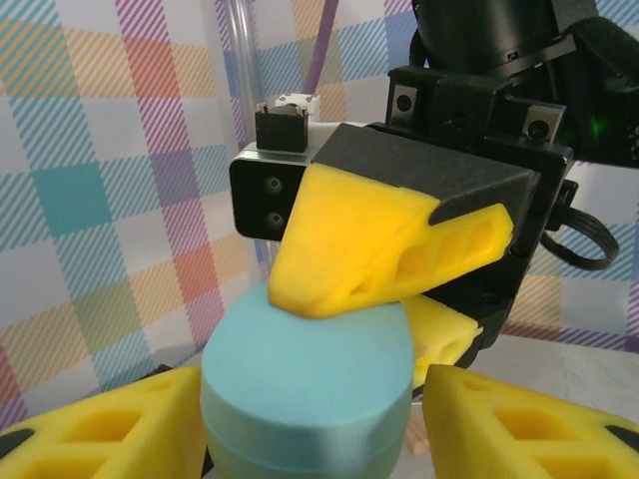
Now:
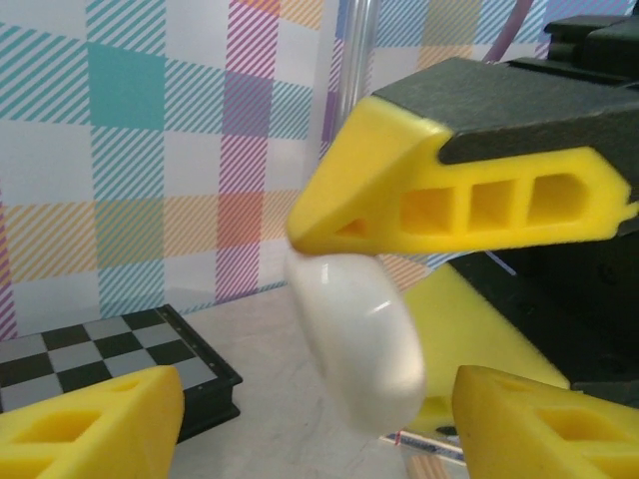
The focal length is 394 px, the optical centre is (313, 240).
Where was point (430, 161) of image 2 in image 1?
moved
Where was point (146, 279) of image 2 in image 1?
[133, 350]
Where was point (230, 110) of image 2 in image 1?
[162, 185]
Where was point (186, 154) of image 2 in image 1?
[136, 234]
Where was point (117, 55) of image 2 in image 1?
[58, 173]
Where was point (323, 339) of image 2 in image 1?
moved
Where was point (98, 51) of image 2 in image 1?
[41, 176]
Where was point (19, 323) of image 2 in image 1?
hidden
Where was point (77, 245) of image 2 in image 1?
[68, 341]
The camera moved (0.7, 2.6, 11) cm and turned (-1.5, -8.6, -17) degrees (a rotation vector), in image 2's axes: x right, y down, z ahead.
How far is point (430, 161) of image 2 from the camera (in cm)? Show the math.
Same point in image 1: it moved, so can't triangulate
Estimated depth ≈ 6.6 cm
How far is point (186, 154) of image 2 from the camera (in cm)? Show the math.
Same point in image 1: (136, 234)
Lens distortion: small
Corrected for the turn = (136, 234) rotated by (1.5, 8.6, 17) degrees = (212, 184)
Disparity in y = 184 - 154 = 30 px
Pixels from centre = 184 - 240 = -56 px
Depth = (focal length * move down - pixels from centre * move ahead) / disparity = (394 * 2.6 - (-56) * 11) / 30 = (1024.4 - (-616)) / 30 = 1640.4 / 30 = 54.7 cm
